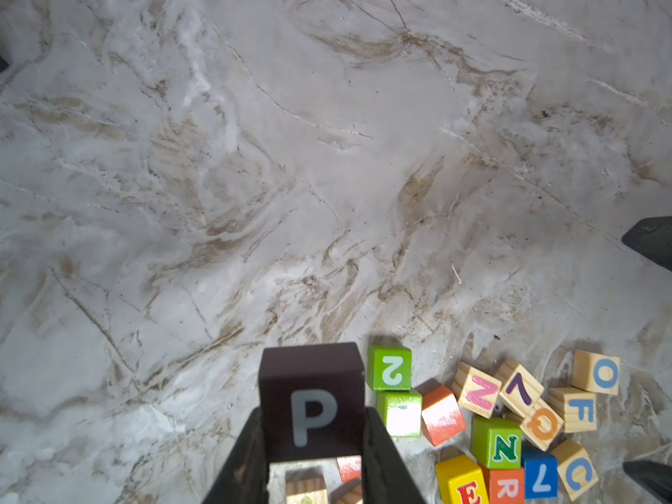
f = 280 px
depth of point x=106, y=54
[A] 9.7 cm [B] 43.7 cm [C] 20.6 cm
[C] 20.6 cm
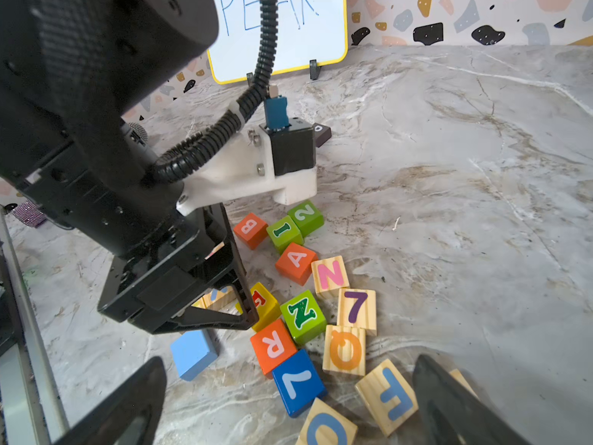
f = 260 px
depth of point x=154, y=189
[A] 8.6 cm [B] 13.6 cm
[B] 13.6 cm
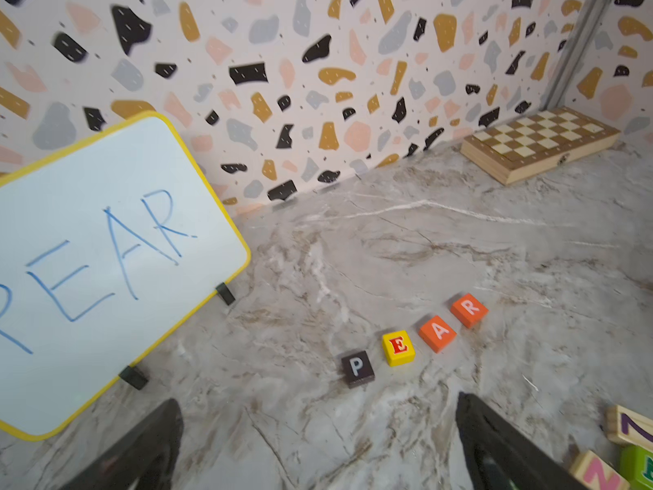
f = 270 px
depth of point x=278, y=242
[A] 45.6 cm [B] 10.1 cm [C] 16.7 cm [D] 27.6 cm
[A] 45.6 cm
